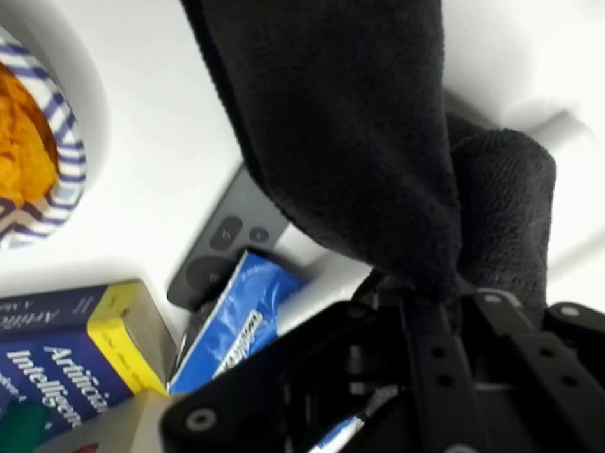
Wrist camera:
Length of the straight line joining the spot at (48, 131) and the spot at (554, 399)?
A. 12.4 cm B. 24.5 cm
B
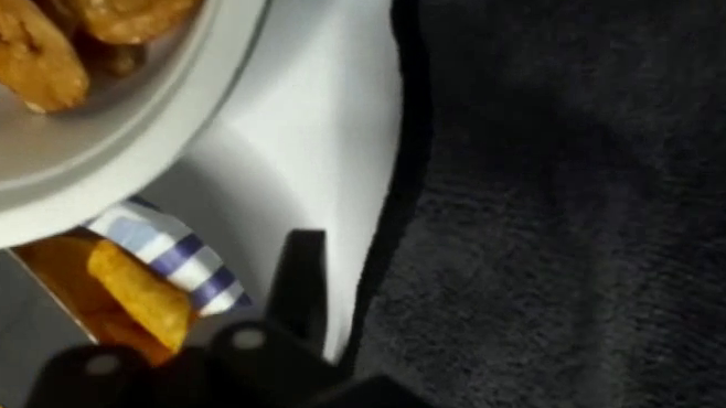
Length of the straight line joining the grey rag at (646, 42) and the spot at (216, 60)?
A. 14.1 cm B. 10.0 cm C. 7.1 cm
B
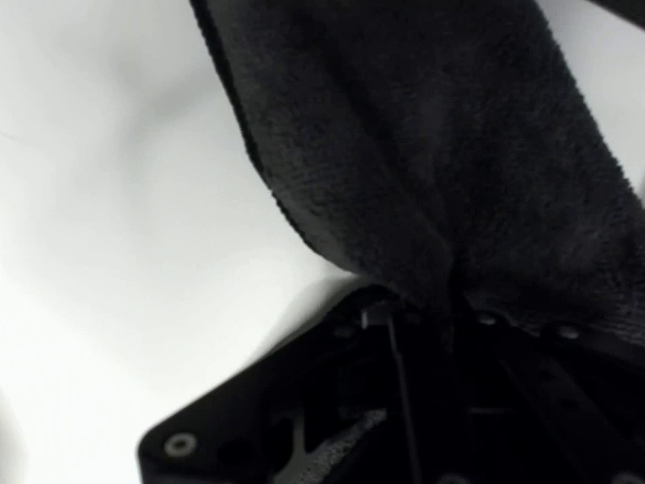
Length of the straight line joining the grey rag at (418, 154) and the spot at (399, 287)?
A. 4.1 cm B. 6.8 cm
A
